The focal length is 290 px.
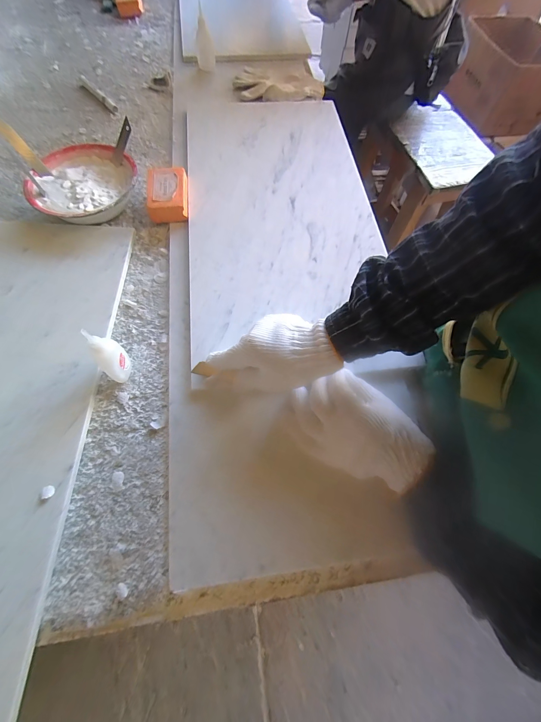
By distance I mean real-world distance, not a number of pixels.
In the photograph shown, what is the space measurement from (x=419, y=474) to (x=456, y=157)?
969mm

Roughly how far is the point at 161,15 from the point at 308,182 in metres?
0.725

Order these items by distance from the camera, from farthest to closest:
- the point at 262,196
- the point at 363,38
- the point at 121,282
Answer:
the point at 363,38, the point at 262,196, the point at 121,282

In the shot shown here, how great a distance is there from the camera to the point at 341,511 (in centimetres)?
32.7

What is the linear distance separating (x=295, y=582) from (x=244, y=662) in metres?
0.870

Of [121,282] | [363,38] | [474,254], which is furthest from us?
[363,38]

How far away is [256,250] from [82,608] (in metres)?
0.470

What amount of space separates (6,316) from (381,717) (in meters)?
1.342

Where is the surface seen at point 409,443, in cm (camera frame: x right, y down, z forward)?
(13.9, 8.3, 29.2)

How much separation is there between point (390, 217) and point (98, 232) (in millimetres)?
1491

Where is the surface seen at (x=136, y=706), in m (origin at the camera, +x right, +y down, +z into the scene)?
(-0.369, 0.955, 0.806)

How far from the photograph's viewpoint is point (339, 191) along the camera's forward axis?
1.658ft

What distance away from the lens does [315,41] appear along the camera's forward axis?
1.981 metres

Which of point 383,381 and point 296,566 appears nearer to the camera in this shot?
point 296,566

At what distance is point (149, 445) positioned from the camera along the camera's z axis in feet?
1.142

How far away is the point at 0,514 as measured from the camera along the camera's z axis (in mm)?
299

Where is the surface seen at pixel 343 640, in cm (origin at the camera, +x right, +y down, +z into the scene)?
(22.6, 86.2, 89.9)

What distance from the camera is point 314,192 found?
1.638ft

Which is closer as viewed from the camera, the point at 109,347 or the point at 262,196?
the point at 109,347

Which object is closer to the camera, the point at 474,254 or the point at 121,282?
the point at 474,254

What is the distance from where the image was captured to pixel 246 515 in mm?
323

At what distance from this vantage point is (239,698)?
82.9 centimetres

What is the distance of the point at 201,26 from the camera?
58.8 cm
